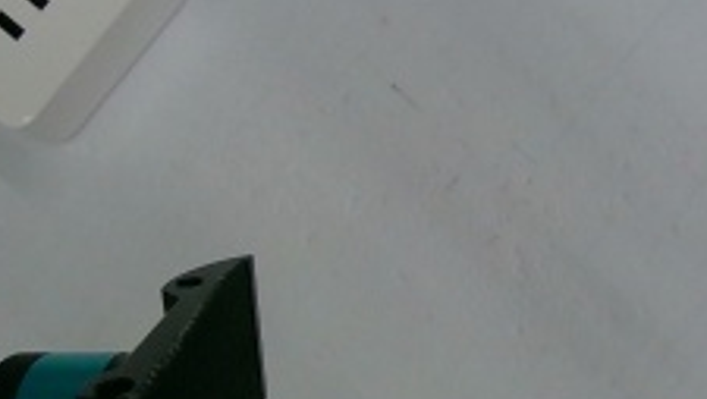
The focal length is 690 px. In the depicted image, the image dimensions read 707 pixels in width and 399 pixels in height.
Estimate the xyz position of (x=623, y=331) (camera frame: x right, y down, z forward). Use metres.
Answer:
(0.109, 0.053, 0.263)

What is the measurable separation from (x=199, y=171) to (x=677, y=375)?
0.21 metres

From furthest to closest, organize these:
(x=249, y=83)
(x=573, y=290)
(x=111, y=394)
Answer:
(x=249, y=83) → (x=573, y=290) → (x=111, y=394)

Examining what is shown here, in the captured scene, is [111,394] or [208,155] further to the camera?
[208,155]

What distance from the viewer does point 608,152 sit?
0.27 m

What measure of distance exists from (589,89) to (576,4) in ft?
0.11

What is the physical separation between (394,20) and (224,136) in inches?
3.27

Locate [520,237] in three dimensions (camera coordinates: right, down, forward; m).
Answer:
(0.067, 0.015, 0.270)

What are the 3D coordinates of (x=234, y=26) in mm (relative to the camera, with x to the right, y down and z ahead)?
(-47, -69, 289)

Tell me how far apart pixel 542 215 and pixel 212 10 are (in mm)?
157

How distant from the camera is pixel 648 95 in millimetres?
270

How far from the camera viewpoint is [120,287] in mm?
286

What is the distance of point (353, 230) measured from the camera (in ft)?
0.91

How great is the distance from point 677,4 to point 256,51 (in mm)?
171

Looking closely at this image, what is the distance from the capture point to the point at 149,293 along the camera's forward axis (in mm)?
284

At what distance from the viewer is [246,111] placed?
28.6cm

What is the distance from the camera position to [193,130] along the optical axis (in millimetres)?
288

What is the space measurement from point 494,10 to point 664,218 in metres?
0.11

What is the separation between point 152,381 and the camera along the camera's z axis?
7.0 cm

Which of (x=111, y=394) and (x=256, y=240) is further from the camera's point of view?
(x=256, y=240)

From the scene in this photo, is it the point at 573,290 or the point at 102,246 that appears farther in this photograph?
the point at 102,246

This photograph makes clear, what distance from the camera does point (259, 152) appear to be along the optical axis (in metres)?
0.28

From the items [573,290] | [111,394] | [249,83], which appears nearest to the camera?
[111,394]
